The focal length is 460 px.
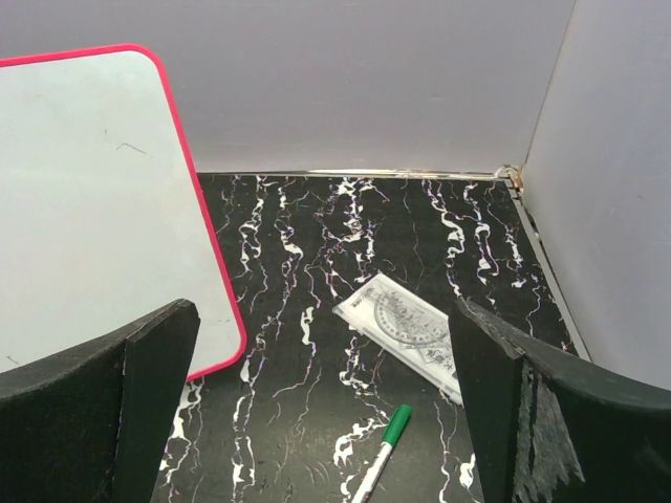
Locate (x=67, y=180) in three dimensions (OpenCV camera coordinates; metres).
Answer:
(-0.212, -0.056, 0.363)

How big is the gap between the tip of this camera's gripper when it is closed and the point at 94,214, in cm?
29.2

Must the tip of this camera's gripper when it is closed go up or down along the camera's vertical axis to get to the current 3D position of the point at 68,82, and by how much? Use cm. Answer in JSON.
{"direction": "up", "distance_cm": 15.4}

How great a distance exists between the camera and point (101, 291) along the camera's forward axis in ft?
1.169

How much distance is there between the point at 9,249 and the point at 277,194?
0.383 metres

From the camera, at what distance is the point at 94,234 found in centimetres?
36.5

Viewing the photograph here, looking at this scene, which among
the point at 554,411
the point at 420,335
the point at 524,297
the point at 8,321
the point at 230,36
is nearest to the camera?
the point at 554,411

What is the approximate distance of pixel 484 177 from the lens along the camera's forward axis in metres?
0.725

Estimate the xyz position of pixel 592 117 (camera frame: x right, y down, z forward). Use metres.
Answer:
(0.304, -0.157, 0.527)

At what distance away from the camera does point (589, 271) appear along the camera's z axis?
1.700 ft

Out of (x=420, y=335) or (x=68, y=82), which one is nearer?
(x=68, y=82)

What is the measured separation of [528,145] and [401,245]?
0.983 ft

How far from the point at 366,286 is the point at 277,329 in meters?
0.117

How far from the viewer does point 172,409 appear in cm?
12.6

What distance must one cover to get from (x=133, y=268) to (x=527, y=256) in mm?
466

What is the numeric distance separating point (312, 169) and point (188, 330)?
0.636 meters

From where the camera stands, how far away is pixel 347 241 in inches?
23.82

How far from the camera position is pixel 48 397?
0.075 metres

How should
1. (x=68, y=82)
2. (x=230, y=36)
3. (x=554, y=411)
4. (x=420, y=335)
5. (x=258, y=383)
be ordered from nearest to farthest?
(x=554, y=411), (x=68, y=82), (x=258, y=383), (x=420, y=335), (x=230, y=36)

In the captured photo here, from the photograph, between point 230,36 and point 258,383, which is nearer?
point 258,383

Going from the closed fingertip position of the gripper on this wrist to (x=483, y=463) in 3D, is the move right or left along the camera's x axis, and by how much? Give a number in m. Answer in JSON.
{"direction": "right", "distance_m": 0.043}

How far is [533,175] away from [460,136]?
127 millimetres

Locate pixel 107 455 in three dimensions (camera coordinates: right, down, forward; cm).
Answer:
(-4.6, 4.1, 9.1)

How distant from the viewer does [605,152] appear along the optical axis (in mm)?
496

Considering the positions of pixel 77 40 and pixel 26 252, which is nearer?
pixel 26 252

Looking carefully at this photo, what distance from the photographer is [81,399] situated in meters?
0.083

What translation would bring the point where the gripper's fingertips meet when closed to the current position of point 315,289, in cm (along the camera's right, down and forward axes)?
(-1.9, 2.6, 39.0)
